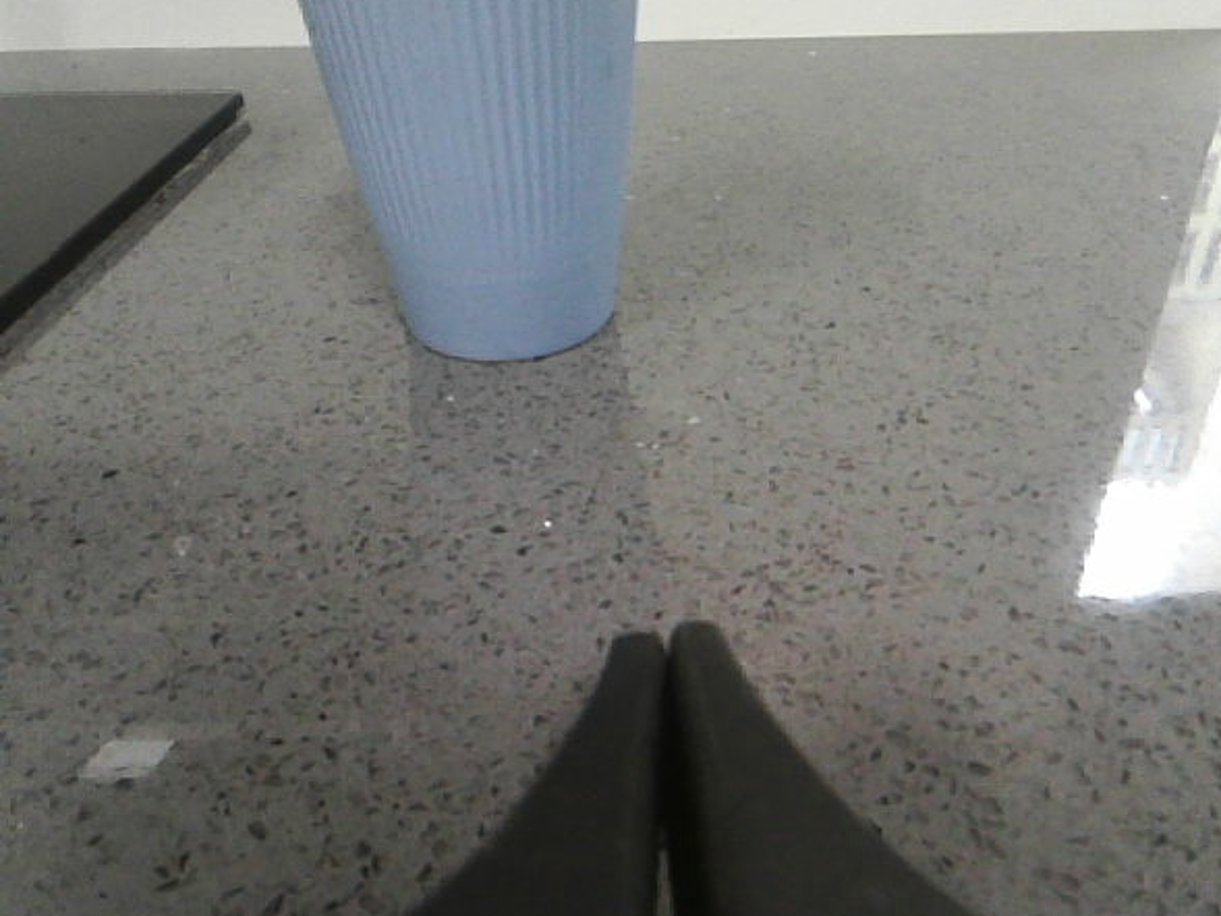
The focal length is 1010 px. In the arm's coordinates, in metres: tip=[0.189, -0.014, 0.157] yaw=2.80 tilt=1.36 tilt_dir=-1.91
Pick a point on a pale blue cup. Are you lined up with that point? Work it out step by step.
Pale blue cup: pixel (488, 139)
Going straight down, the gripper lands at: (687, 907)
Gap right in the image ~ -0.035 m
Gap up in the image ~ 0.128 m
Image right, in the arm's axes = (cos(yaw), sin(yaw)) = (cos(2.80), sin(2.80)) = (-0.942, 0.335)
Image up, in the arm's axes = (-sin(yaw), cos(yaw)) = (-0.335, -0.942)
Move = gap right * image right + gap up * image up = -0.035 * (-0.942, 0.335) + 0.128 * (-0.335, -0.942) = (-0.010, -0.132) m
Goal = tip + move = (0.189, -0.014) + (-0.010, -0.132) = (0.179, -0.146) m
Distance to move = sqrt((-0.010)**2 + (-0.132)**2) = 0.132 m
Lined up (within 0.02 m)? 0.132 >= 0.02, so no
